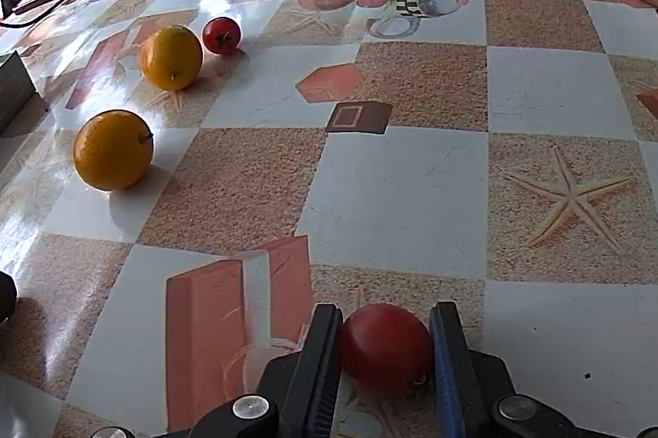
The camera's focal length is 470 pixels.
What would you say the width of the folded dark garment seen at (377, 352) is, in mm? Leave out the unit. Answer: Not in the image.
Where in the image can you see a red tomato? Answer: (385, 348)
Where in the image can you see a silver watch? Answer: Silver watch not visible.
